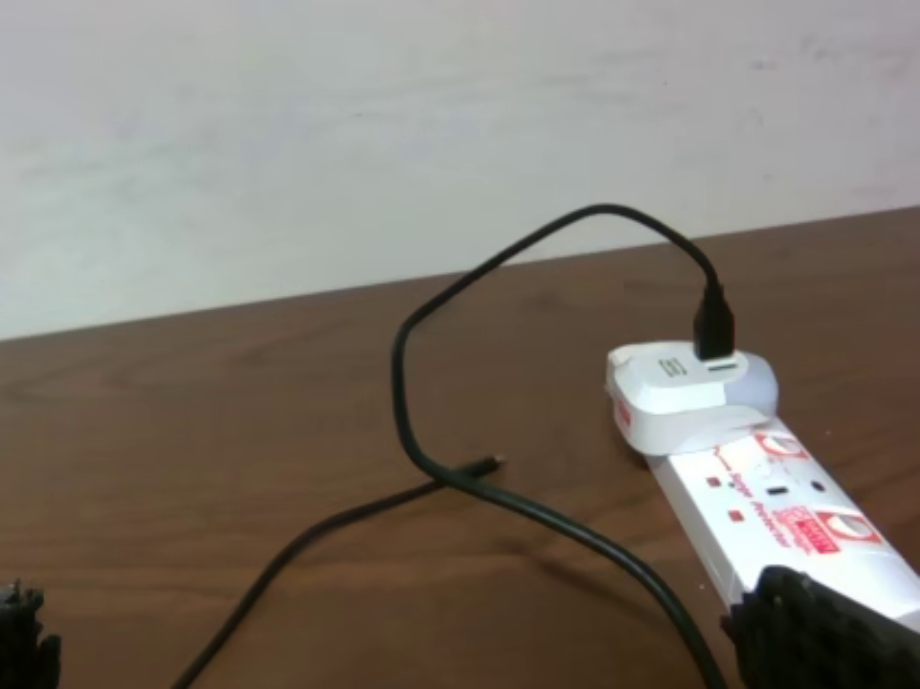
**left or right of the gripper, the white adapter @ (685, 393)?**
Right.

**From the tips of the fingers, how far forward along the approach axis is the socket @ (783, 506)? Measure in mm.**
171 millimetres.

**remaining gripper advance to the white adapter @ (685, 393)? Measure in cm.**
21.7 centimetres.

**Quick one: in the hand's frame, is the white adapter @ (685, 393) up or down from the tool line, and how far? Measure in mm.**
Down: 62 millimetres.

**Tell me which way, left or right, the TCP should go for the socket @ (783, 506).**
Right.

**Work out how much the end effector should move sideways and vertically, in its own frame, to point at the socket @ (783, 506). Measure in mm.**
Right: 166 millimetres; down: 92 millimetres.

